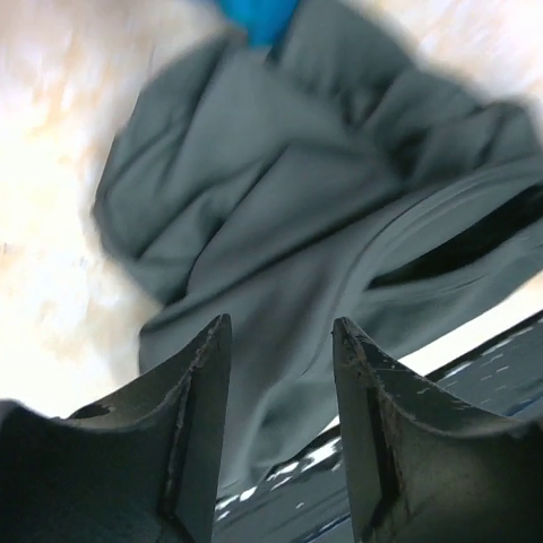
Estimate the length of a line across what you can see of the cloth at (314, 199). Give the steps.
True size ~ 26.8 cm
Edges: (145, 325), (464, 88)
Size in the image = sqrt((464 - 145)**2 + (325 - 88)**2) = 397 px
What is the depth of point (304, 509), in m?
0.333
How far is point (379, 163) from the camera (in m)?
0.261
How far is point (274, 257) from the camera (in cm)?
24.5
